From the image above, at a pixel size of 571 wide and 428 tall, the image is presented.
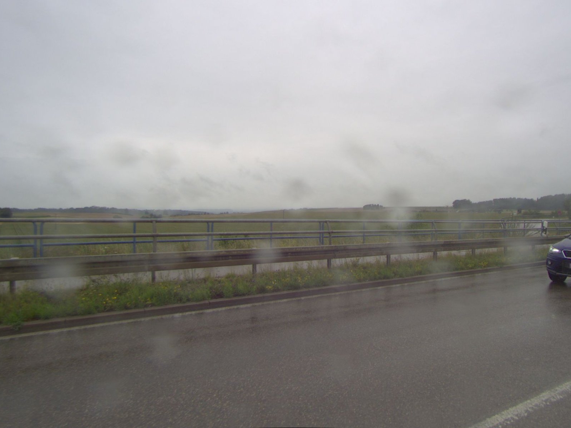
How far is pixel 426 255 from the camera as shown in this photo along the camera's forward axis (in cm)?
1046

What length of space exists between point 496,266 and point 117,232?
1032 cm

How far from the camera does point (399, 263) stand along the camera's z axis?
9.32 metres

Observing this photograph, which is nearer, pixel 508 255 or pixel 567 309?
pixel 567 309

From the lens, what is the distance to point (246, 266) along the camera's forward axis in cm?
767

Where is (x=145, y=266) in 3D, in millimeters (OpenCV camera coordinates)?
(-2354, 851, 5992)

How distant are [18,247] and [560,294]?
1330 centimetres

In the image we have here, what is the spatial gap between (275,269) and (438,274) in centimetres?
446

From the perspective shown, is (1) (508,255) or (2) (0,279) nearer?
(2) (0,279)

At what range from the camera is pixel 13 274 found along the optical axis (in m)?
5.09

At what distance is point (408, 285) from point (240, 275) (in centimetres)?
433

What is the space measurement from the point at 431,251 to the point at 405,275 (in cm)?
253

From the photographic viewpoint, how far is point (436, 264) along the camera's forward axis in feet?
31.6

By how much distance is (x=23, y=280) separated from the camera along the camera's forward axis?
5627 millimetres

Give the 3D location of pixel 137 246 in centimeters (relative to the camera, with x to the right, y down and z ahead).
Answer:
(-409, 86, 987)

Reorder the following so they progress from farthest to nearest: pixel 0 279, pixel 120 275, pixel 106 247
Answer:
1. pixel 106 247
2. pixel 120 275
3. pixel 0 279

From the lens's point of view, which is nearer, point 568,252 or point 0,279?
point 0,279

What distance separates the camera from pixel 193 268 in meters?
6.95

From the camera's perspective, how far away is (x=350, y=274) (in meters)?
7.84

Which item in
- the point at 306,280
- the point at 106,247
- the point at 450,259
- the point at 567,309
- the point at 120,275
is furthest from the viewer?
the point at 450,259

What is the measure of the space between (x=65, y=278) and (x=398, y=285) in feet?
22.5

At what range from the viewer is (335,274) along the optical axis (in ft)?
25.2

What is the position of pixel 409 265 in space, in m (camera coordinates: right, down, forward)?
(3.23, 1.28, 8.98)
